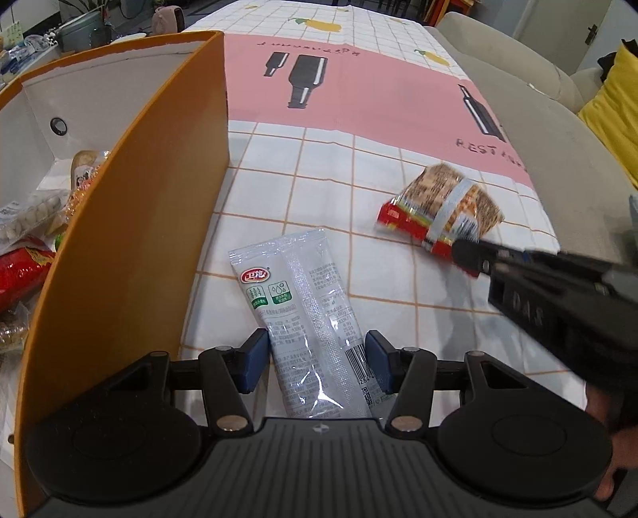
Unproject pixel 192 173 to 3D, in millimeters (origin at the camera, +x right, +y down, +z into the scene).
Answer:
(-70, -51, 147)

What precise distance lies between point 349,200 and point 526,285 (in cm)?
15.9

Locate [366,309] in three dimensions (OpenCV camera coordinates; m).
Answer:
(0.029, 0.027, 0.187)

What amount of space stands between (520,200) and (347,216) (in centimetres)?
21.0

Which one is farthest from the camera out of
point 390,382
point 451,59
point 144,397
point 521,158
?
point 451,59

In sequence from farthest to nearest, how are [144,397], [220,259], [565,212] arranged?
[565,212] > [220,259] > [144,397]

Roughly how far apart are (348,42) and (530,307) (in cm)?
53.6

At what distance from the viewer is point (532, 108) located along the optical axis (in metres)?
0.461

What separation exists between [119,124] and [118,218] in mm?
179

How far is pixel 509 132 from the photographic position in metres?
0.372

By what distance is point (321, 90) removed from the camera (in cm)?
31.2

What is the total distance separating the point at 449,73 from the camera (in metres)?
0.435

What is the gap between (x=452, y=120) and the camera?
0.331 m

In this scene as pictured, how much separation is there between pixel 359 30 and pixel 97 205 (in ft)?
2.167

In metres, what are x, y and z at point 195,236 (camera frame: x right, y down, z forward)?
(-0.076, -0.018, 0.168)

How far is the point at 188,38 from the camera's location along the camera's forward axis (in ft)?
0.436

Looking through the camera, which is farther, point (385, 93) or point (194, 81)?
point (385, 93)

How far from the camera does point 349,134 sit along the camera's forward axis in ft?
0.893

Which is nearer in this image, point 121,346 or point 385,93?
point 121,346

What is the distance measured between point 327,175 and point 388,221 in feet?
0.232

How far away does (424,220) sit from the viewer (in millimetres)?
187

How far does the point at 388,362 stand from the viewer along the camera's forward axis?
108 millimetres

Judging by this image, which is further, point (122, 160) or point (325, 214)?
point (325, 214)
